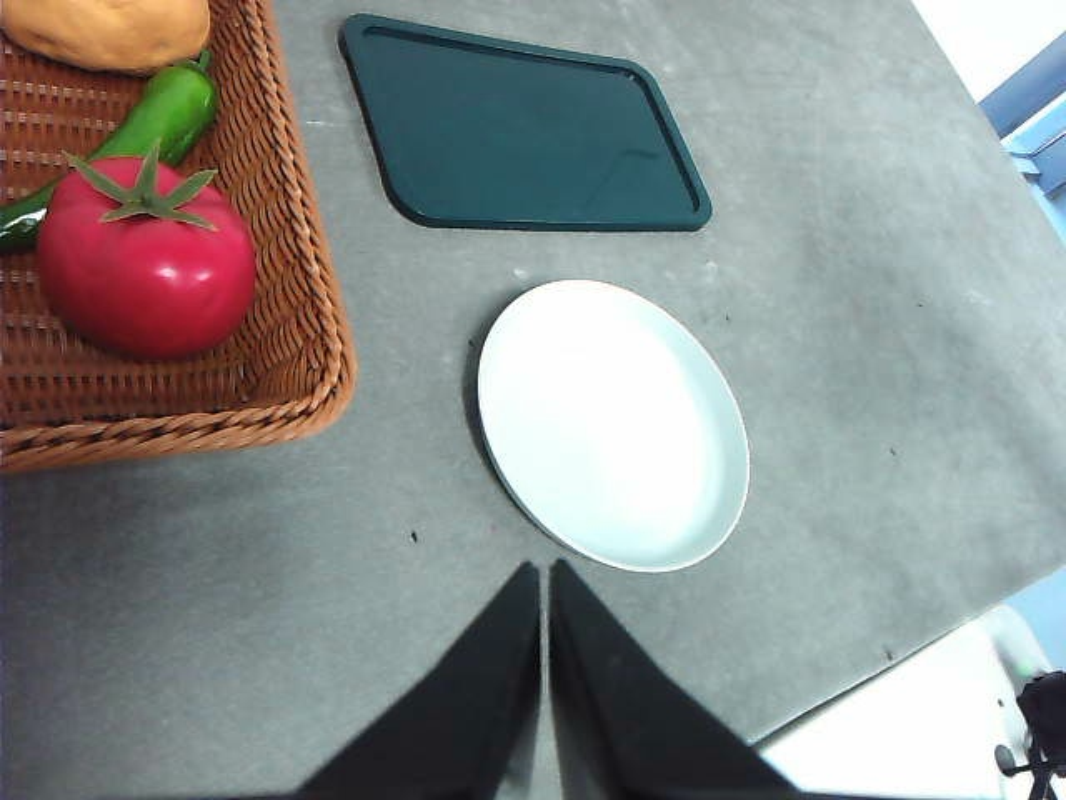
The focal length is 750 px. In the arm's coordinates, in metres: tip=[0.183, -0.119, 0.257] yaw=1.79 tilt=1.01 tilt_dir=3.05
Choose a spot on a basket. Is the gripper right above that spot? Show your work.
Basket: at (302, 319)
Where the gripper would land: (291, 775)
Offset right in the image ≈ -0.037 m
Offset up in the image ≈ 0.170 m
Image right, in the arm's axes = (cos(yaw), sin(yaw)) = (cos(1.79), sin(1.79)) = (-0.217, 0.976)
Image up, in the arm's axes = (-sin(yaw), cos(yaw)) = (-0.976, -0.217)
Move = offset right × image right + offset up × image up = -0.037 × (-0.217, 0.976) + 0.170 × (-0.976, -0.217) = (-0.158, -0.073) m
New position = tip + move = (0.183, -0.119) + (-0.158, -0.073) = (0.025, -0.192) m
Distance to move = √((-0.158)² + (-0.073)²) = 0.174 m
Lined up (within 0.02 m)? 0.174 ≥ 0.02, so no
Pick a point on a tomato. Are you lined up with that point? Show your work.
Tomato: at (144, 257)
Where the gripper would land: (291, 775)
Offset right in the image ≈ -0.096 m
Offset up in the image ≈ 0.156 m
Image right, in the arm's axes = (cos(yaw), sin(yaw)) = (cos(1.79), sin(1.79)) = (-0.217, 0.976)
Image up, in the arm's axes = (-sin(yaw), cos(yaw)) = (-0.976, -0.217)
Move = offset right × image right + offset up × image up = -0.096 × (-0.217, 0.976) + 0.156 × (-0.976, -0.217) = (-0.131, -0.128) m
New position = tip + move = (0.183, -0.119) + (-0.131, -0.128) = (0.052, -0.247) m
Distance to move = √((-0.131)² + (-0.128)²) = 0.183 m
Lined up (within 0.02 m)? 0.183 ≥ 0.02, so no
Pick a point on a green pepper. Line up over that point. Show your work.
Green pepper: at (159, 117)
Where the gripper would land: (291, 775)
Offset right in the image ≈ -0.117 m
Offset up in the image ≈ 0.262 m
Image right, in the arm's axes = (cos(yaw), sin(yaw)) = (cos(1.79), sin(1.79)) = (-0.217, 0.976)
Image up, in the arm's axes = (-sin(yaw), cos(yaw)) = (-0.976, -0.217)
Move = offset right × image right + offset up × image up = -0.117 × (-0.217, 0.976) + 0.262 × (-0.976, -0.217) = (-0.230, -0.171) m
New position = tip + move = (0.183, -0.119) + (-0.230, -0.171) = (-0.047, -0.290) m
Distance to move = √((-0.230)² + (-0.171)²) = 0.287 m
Lined up to begin with (within 0.02 m)? 0.287 ≥ 0.02, so no
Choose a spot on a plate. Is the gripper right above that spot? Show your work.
Plate: at (612, 422)
Where the gripper would land: (291, 775)
Offset right in the image ≈ 0.151 m
Offset up in the image ≈ 0.197 m
Image right, in the arm's axes = (cos(yaw), sin(yaw)) = (cos(1.79), sin(1.79)) = (-0.217, 0.976)
Image up, in the arm's axes = (-sin(yaw), cos(yaw)) = (-0.976, -0.217)
Move = offset right × image right + offset up × image up = 0.151 × (-0.217, 0.976) + 0.197 × (-0.976, -0.217) = (-0.225, 0.105) m
New position = tip + move = (0.183, -0.119) + (-0.225, 0.105) = (-0.042, -0.014) m
Distance to move = √((-0.225)² + 0.105²) = 0.248 m
Lined up (within 0.02 m)? 0.248 ≥ 0.02, so no
